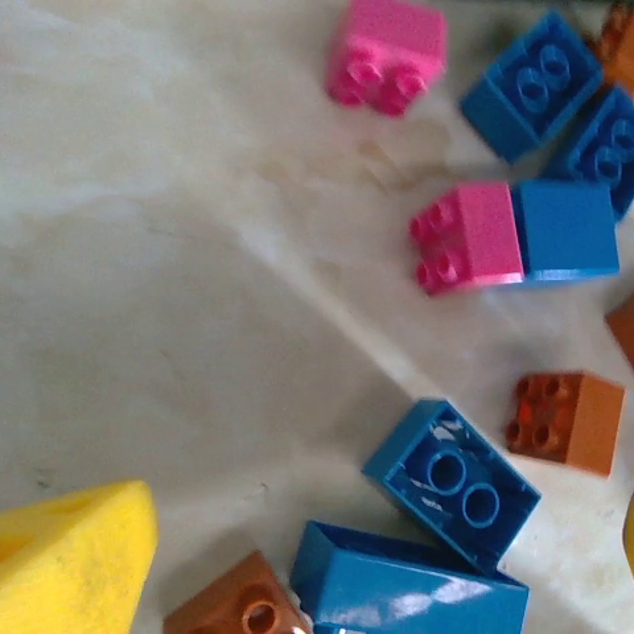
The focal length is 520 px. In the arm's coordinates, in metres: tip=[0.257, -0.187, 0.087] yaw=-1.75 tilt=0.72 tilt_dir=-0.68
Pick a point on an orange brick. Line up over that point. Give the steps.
Orange brick: pixel (567, 422)
Where the gripper would land: (295, 465)
Error right in the image ≈ 0.083 m
Error up in the image ≈ 0.014 m
Image right, in the arm's axes = (cos(yaw), sin(yaw)) = (cos(-1.75), sin(-1.75)) = (-0.178, -0.984)
Image up, in the arm's axes = (-sin(yaw), cos(yaw)) = (0.984, -0.178)
Move = error right × image right + error up × image up = 0.083 × (-0.178, -0.984) + 0.014 × (0.984, -0.178) = (-0.001, -0.084) m
Target = tip + move = (0.257, -0.187) + (-0.001, -0.084) = (0.256, -0.271) m
Length of the move = √((-0.001)² + (-0.084)²) = 0.084 m
Lined up to begin with (within 0.02 m)? 0.084 ≥ 0.02, so no
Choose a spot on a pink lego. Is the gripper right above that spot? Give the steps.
Pink lego: pixel (390, 46)
Where the gripper would land: (295, 465)
Error right in the image ≈ 0.017 m
Error up in the image ≈ 0.128 m
Image right, in the arm's axes = (cos(yaw), sin(yaw)) = (cos(-1.75), sin(-1.75)) = (-0.178, -0.984)
Image up, in the arm's axes = (-sin(yaw), cos(yaw)) = (0.984, -0.178)
Move = error right × image right + error up × image up = 0.017 × (-0.178, -0.984) + 0.128 × (0.984, -0.178) = (0.123, -0.040) m
Target = tip + move = (0.257, -0.187) + (0.123, -0.040) = (0.380, -0.227) m
Length of the move = √(0.123² + (-0.040)²) = 0.129 m
Lined up (within 0.02 m)? 0.129 ≥ 0.02, so no
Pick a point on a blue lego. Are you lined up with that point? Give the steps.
Blue lego: pixel (435, 462)
Where the gripper would land: (295, 465)
Error right in the image ≈ 0.041 m
Error up in the image ≈ 0.001 m
Image right, in the arm's axes = (cos(yaw), sin(yaw)) = (cos(-1.75), sin(-1.75)) = (-0.178, -0.984)
Image up, in the arm's axes = (-sin(yaw), cos(yaw)) = (0.984, -0.178)
Move = error right × image right + error up × image up = 0.041 × (-0.178, -0.984) + 0.001 × (0.984, -0.178) = (-0.006, -0.041) m
Target = tip + move = (0.257, -0.187) + (-0.006, -0.041) = (0.251, -0.228) m
Length of the move = √((-0.006)² + (-0.041)²) = 0.041 m
Lined up (within 0.02 m)? 0.041 ≥ 0.02, so no
